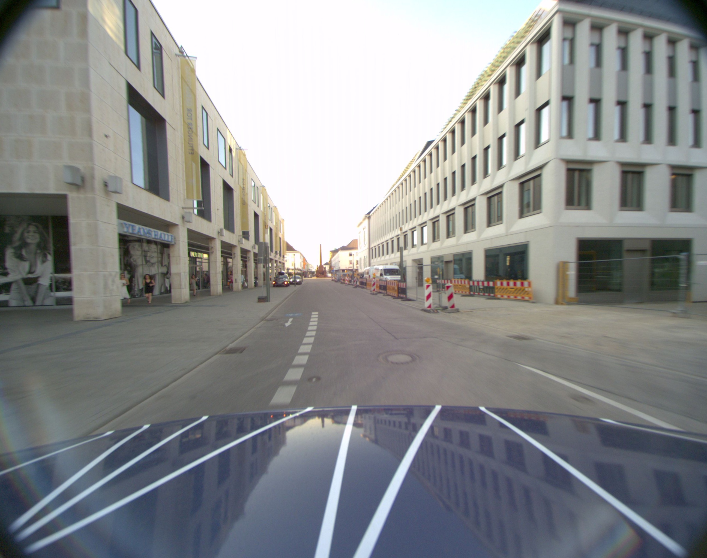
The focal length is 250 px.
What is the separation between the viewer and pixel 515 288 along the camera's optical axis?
12.6 metres

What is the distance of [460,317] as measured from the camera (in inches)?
372

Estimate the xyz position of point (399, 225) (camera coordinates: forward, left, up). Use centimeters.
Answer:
(3251, -584, 740)

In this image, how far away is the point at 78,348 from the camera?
5.85m

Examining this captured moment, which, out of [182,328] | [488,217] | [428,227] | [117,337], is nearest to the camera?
[117,337]

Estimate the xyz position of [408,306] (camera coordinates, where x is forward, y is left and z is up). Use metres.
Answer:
(12.62, -2.71, -1.26)

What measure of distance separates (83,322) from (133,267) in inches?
294

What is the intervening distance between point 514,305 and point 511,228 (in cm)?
456

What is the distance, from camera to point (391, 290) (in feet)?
53.7

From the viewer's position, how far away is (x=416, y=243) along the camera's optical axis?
1091 inches

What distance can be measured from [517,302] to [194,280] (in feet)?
68.1

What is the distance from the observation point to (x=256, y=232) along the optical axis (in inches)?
1254

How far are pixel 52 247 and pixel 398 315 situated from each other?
15.4 metres

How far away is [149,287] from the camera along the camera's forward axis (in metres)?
12.8

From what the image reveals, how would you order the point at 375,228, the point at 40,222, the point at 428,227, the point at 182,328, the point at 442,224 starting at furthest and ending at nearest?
the point at 375,228 → the point at 428,227 → the point at 442,224 → the point at 40,222 → the point at 182,328

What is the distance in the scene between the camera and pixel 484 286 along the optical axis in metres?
14.6

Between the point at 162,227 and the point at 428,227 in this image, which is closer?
the point at 162,227

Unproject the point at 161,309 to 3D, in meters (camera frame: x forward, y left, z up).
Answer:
(11.84, 9.24, -1.31)

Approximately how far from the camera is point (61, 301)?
36.3 feet

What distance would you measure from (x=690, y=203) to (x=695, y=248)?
7.73 ft

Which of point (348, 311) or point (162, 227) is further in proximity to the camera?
point (162, 227)

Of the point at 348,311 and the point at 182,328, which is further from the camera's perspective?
the point at 348,311

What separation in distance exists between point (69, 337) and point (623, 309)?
1931 cm
